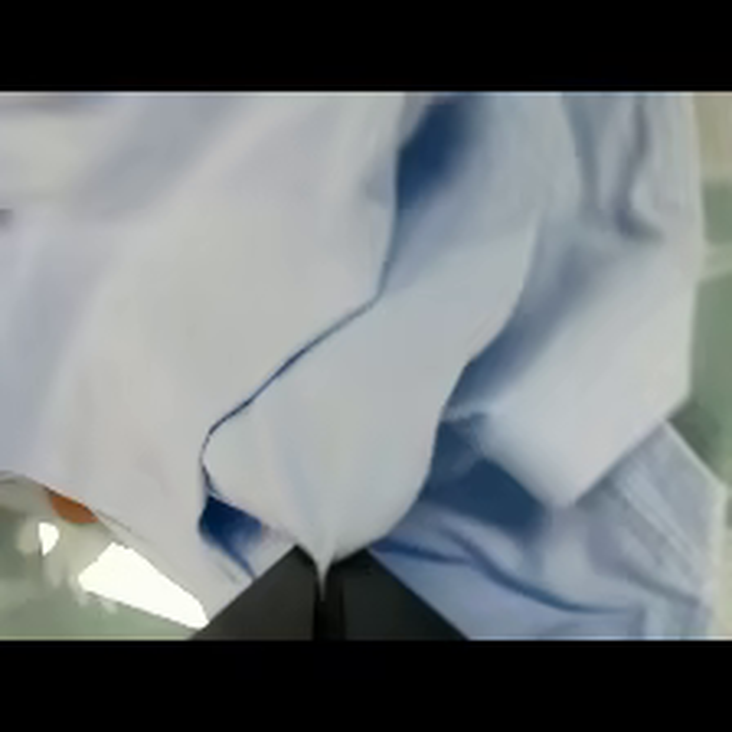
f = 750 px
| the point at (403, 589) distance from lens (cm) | 15.5 |
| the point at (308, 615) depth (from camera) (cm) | 14.6 |
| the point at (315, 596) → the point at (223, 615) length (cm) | 2.5 |
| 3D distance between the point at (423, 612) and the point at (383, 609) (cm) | 0.7 |
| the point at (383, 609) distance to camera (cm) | 14.3 |
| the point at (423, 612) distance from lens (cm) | 14.3 |
